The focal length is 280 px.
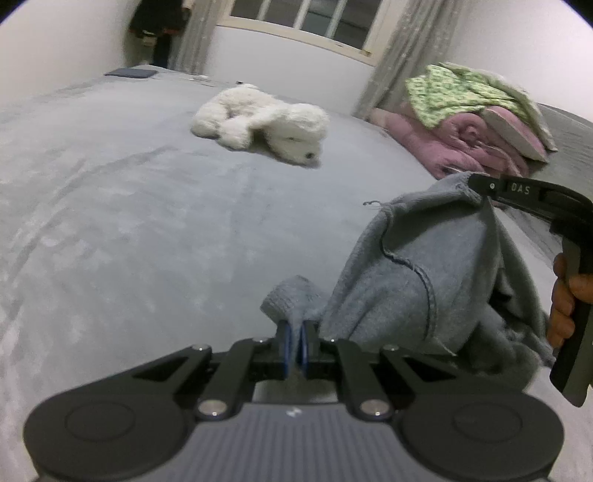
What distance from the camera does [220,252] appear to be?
0.851 ft

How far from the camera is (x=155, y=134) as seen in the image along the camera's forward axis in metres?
0.431

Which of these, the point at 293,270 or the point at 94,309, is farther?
the point at 293,270

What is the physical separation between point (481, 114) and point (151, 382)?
116.1cm

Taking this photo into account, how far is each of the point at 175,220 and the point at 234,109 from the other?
36.0 centimetres

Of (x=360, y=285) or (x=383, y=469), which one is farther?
(x=360, y=285)

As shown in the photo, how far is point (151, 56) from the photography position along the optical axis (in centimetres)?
159.8

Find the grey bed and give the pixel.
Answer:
(130, 223)

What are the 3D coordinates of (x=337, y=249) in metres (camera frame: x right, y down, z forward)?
(0.051, -0.015, 0.325)

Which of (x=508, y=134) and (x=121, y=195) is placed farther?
(x=508, y=134)

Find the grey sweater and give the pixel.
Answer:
(419, 274)

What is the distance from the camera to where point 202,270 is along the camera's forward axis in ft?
0.769

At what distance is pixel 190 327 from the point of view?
190mm

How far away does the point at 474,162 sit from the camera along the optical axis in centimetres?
82.0

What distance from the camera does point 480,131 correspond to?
77.0cm

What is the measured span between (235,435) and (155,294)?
0.585ft

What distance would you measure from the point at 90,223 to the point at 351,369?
0.279 metres

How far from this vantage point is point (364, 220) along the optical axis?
408 millimetres

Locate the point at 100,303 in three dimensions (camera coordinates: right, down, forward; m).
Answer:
(-0.148, 0.031, 0.174)
